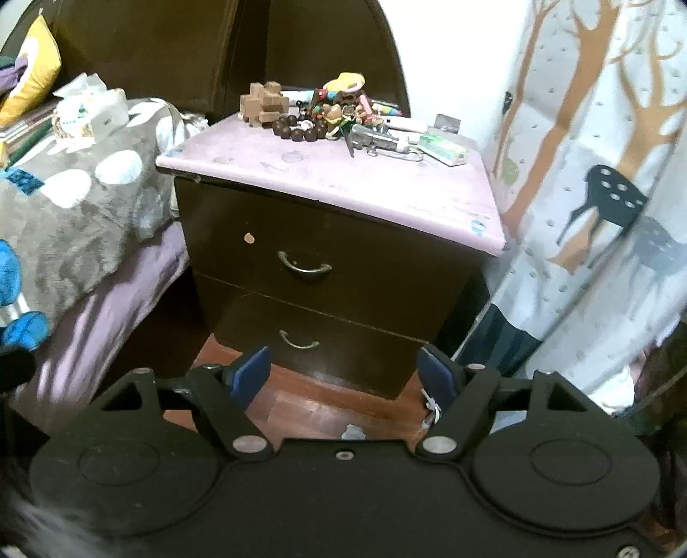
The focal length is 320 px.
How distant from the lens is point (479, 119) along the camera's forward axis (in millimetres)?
586

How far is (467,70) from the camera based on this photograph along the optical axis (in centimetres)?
51.8

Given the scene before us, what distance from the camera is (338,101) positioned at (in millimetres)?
444

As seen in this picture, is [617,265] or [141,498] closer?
[141,498]

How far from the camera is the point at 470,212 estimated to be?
1.200 feet

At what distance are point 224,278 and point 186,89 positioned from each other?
0.375 m

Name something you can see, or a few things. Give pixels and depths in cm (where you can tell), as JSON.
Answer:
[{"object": "wooden puzzle", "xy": [264, 102], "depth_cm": 43.2}, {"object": "top drawer handle", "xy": [305, 272], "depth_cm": 43.2}, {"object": "green box", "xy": [442, 147], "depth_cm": 45.6}, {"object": "grey dotted blanket", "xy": [77, 206], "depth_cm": 30.8}, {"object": "tissue pack", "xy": [92, 110]}, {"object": "tree-and-deer curtain", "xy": [592, 171], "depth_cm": 23.7}]

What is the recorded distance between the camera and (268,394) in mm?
662

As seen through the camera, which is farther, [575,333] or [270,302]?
[270,302]

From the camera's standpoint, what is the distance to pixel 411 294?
0.437 meters

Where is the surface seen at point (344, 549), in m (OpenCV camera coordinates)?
(0.000, 0.038, 0.033)

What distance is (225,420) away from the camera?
0.062m

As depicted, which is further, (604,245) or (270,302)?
(270,302)

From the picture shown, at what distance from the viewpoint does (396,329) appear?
1.637ft

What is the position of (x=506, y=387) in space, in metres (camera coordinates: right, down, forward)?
(0.047, 0.032, 0.081)

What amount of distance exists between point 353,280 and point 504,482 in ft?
1.325

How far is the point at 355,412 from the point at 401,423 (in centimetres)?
10.7

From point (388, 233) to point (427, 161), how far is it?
0.172 m
